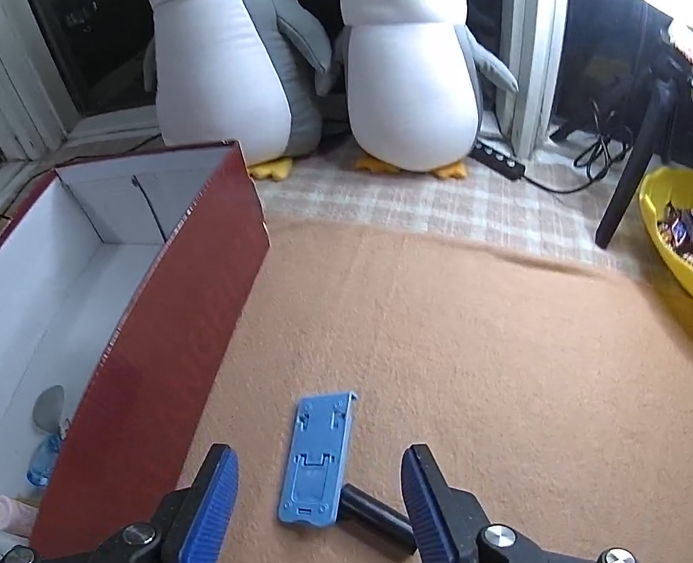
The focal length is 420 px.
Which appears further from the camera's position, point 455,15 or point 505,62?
point 505,62

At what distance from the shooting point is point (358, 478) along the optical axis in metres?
0.214

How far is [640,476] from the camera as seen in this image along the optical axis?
19.4 cm

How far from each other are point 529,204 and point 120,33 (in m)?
0.558

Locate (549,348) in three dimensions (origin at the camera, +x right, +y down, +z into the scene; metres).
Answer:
(0.138, 0.041, 0.259)

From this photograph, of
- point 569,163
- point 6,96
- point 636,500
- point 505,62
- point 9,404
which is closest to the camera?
point 636,500

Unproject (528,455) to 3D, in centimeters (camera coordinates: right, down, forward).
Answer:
(10.8, 9.7, 21.4)

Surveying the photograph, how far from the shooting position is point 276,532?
0.643 feet

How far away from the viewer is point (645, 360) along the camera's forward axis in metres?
0.246

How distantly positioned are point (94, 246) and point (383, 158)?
0.290 meters

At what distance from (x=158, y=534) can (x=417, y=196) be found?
344mm

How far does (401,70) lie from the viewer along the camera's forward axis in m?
0.311

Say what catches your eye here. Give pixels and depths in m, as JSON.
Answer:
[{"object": "short black cylinder", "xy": [377, 527], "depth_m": 0.188}, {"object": "box", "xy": [179, 309], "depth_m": 0.214}]

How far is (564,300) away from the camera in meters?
0.284

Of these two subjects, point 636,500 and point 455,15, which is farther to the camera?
point 455,15

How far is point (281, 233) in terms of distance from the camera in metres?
0.348

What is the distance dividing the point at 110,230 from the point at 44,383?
0.514 ft

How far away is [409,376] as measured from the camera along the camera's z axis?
0.254m
